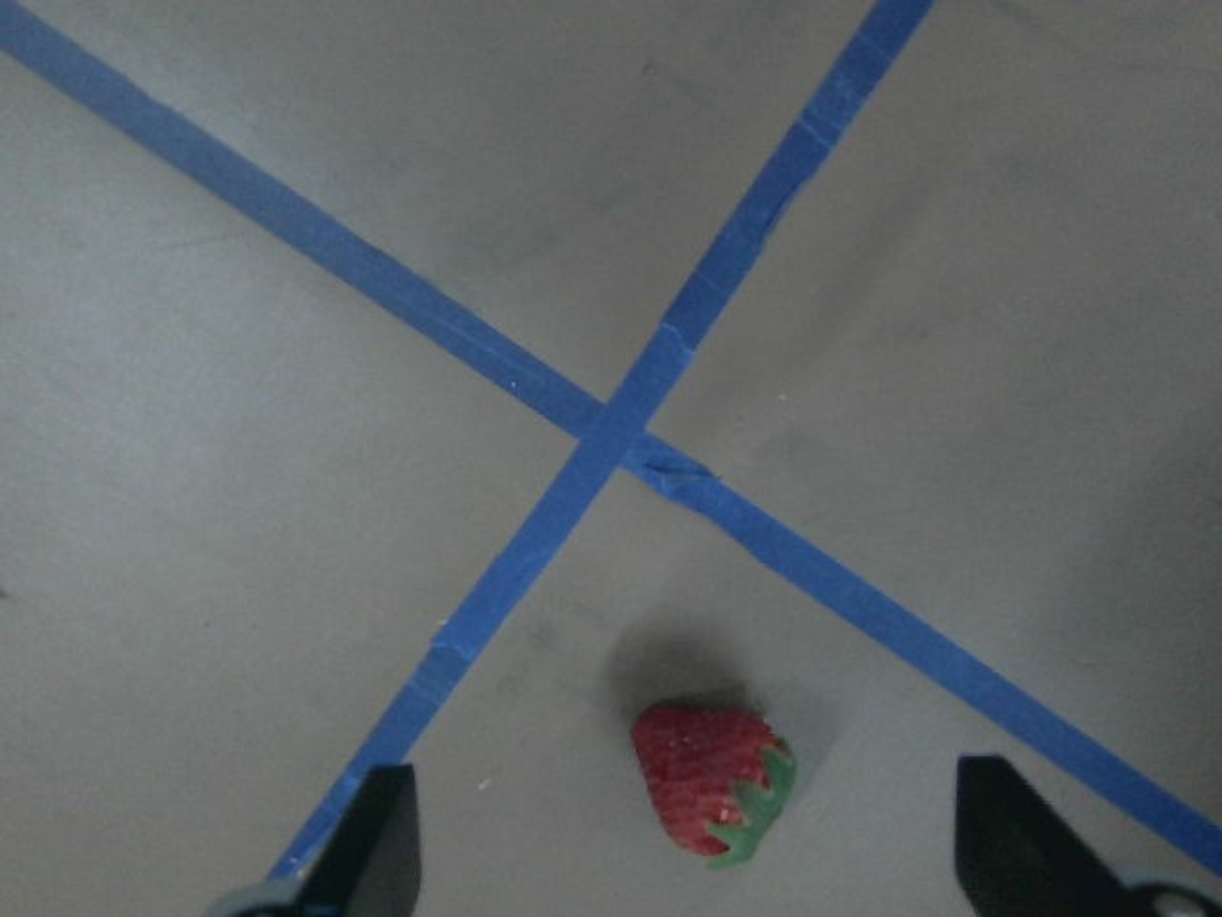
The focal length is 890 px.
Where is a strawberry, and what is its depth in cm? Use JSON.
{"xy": [715, 765], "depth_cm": 18.5}
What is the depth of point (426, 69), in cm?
18.3
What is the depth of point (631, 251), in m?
0.190
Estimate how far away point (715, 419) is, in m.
0.197
